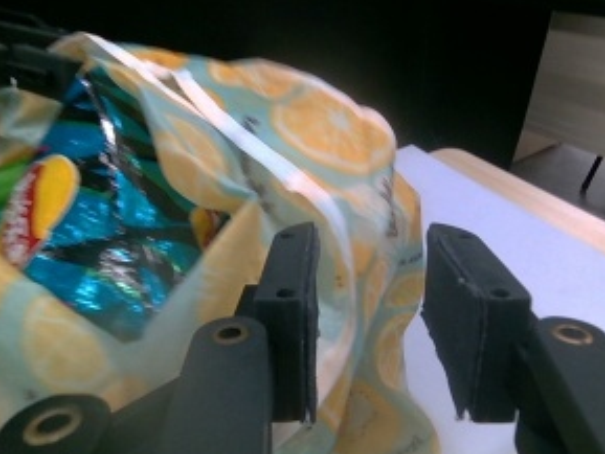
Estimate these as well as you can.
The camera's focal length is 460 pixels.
Operator: Give the depth of point (449, 260) relative to the camera. Use metres. Format: JSON
Robot: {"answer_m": 0.088}
Operator: Give the depth of point (292, 339) relative to the camera. Use metres. Format: JSON
Robot: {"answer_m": 0.074}
Operator: Give the depth of point (306, 383) relative to the camera. Use metres. Format: JSON
Robot: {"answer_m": 0.077}
Operator: Give the depth of point (451, 93) relative to the camera. Use metres. Format: JSON
Robot: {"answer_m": 1.382}
Operator: Give the depth of point (566, 139) relative to the camera. Use metres. Format: JSON
Robot: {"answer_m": 1.483}
Operator: Give the depth of point (570, 86) relative to the camera. Use metres. Format: JSON
Robot: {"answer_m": 1.406}
Operator: What's the camera's distance to point (124, 82) (metres)? Format: JSON
Robot: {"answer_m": 0.186}
Operator: need distance point (451, 93) to point (124, 82)
Use metres. Format: JSON
Robot: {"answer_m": 1.356}
